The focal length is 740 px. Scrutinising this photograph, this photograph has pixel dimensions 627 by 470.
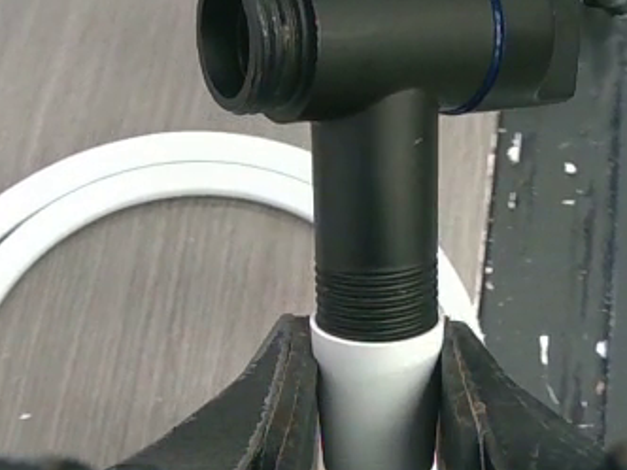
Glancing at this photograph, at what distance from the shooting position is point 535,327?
0.32 m

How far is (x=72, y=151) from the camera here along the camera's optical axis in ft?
1.06

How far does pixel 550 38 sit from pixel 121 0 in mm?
274

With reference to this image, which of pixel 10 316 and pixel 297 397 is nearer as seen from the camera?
pixel 297 397

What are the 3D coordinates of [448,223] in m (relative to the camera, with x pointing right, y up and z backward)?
(0.061, 0.005, -0.328)

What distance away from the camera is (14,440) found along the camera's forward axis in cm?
29.0

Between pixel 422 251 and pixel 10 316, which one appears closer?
pixel 422 251

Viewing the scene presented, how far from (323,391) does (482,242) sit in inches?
8.63

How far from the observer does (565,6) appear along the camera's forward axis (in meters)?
0.12

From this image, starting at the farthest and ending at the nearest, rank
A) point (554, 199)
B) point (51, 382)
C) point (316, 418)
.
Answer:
point (554, 199) > point (51, 382) > point (316, 418)

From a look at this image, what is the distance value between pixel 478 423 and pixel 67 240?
0.838 ft

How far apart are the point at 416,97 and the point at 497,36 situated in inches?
0.62

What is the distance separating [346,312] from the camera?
115mm

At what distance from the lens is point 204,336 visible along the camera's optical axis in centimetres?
30.6

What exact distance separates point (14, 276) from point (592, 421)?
0.797 feet

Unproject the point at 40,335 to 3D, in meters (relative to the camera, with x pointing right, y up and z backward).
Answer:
(-0.106, -0.039, -0.302)

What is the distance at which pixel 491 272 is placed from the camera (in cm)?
32.3

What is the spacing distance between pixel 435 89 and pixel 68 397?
9.22 inches

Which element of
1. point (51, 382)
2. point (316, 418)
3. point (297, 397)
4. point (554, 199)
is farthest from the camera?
point (554, 199)

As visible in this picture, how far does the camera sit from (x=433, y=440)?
12.4 centimetres

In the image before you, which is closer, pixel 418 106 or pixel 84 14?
pixel 418 106

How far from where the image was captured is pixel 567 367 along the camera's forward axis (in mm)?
313

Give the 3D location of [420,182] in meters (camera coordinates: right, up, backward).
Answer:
(0.016, 0.008, -0.112)
